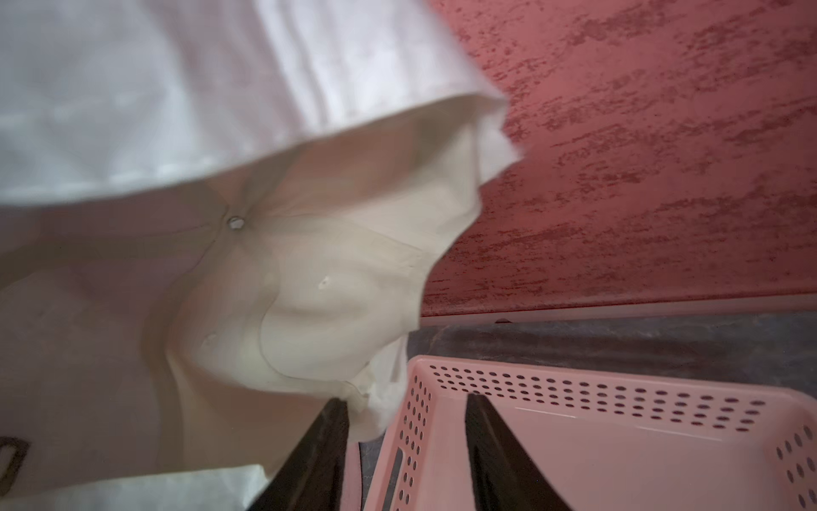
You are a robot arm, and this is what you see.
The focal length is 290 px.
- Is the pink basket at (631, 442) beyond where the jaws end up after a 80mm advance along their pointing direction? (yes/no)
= Yes
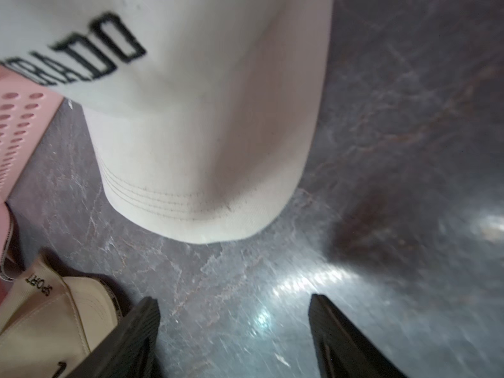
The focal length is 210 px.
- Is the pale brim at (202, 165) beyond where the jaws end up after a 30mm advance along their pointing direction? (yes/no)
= Yes
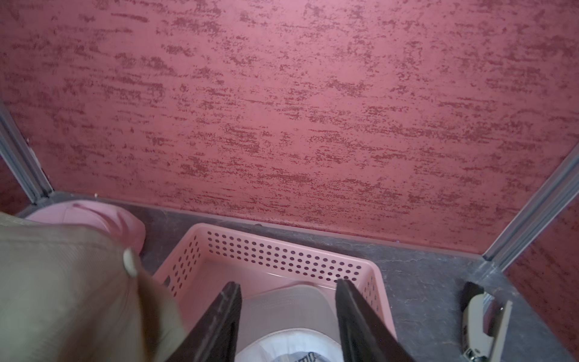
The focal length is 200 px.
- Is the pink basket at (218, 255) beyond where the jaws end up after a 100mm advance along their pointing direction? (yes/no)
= Yes
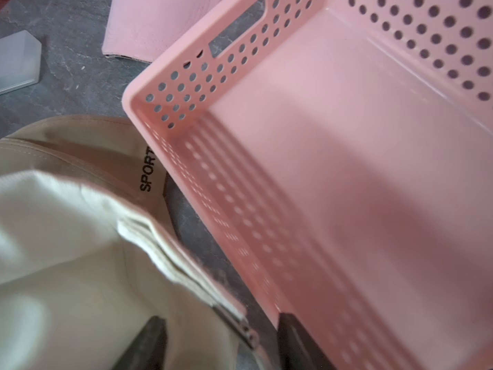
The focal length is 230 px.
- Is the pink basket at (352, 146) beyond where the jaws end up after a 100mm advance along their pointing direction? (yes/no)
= Yes
